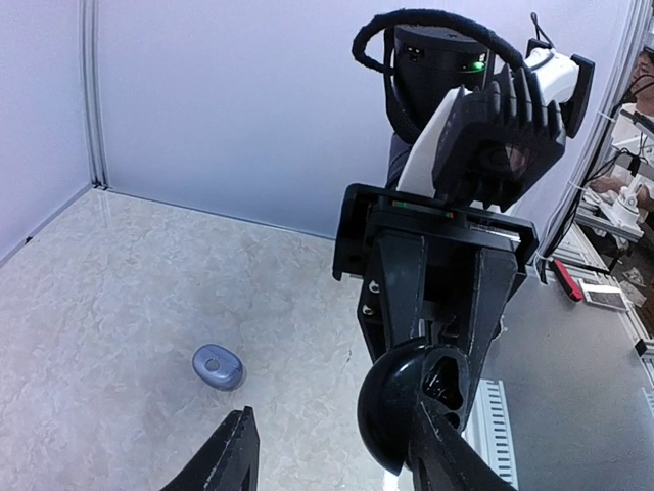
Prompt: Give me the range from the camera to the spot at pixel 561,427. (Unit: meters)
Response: 0.394 meters

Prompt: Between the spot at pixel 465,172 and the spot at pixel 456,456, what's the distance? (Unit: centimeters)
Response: 8.7 centimeters

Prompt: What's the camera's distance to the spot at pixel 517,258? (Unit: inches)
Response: 6.6 inches

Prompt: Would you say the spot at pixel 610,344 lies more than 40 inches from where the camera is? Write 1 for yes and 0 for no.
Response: 0

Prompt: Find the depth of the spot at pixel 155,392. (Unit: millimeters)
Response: 367 millimeters

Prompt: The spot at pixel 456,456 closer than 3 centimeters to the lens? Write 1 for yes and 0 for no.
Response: 0

